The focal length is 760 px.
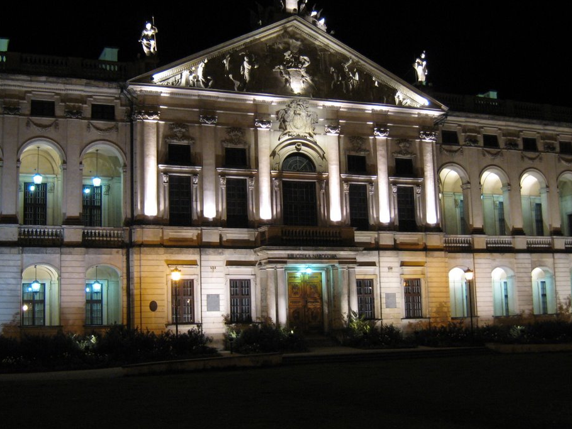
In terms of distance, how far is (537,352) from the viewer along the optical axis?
1404 inches

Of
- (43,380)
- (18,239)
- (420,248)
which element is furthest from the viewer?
(420,248)

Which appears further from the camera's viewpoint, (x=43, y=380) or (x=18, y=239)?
(x=18, y=239)

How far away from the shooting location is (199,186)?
1565 inches

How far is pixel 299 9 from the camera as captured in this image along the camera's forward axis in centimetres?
4322

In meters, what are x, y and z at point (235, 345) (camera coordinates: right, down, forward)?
(-2.30, 5.99, 34.72)

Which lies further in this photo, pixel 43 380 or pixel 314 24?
pixel 314 24

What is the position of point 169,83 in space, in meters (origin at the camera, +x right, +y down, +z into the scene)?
(-6.09, -6.83, 39.60)

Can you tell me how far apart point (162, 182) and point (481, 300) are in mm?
20594

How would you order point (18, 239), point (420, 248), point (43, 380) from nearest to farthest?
point (43, 380)
point (18, 239)
point (420, 248)

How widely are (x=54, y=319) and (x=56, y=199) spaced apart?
6303 mm

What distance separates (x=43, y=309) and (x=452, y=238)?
23845 mm

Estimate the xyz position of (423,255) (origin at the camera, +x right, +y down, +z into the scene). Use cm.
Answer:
(787, 233, 4366)

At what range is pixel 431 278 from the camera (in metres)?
43.9

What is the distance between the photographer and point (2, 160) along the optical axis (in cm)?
3735

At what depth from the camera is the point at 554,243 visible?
49.0 m

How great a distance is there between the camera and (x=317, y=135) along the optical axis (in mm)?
42511

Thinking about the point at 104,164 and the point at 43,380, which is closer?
the point at 43,380

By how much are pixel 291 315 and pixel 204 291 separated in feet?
16.4

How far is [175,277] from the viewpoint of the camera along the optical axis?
32.5 m

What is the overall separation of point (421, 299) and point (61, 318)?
19909 mm

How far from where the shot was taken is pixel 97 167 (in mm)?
41912

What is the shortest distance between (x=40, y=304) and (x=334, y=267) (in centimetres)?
1529
